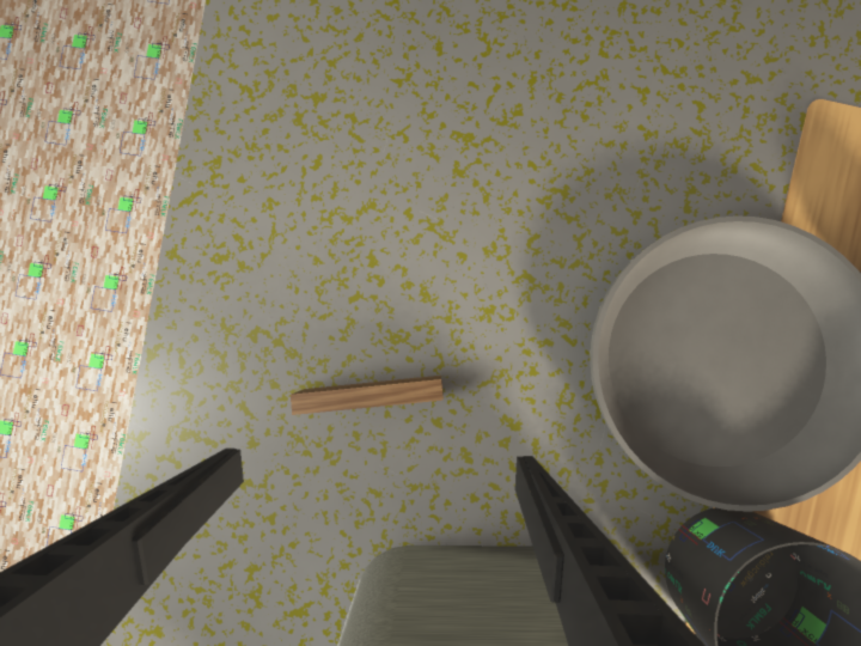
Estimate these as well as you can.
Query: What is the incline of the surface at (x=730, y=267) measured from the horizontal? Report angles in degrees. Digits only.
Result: 0
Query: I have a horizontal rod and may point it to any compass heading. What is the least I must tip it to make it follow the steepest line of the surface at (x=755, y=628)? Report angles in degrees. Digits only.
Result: 1
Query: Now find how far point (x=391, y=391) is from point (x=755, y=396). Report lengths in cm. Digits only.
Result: 23.6
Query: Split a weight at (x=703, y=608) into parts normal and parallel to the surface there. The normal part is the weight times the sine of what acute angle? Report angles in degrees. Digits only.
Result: 7
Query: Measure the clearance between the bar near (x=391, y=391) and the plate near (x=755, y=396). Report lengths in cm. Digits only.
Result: 9.3
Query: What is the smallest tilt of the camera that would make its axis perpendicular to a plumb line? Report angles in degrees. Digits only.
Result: 88
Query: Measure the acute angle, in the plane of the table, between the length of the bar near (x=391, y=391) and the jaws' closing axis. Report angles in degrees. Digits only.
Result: 7
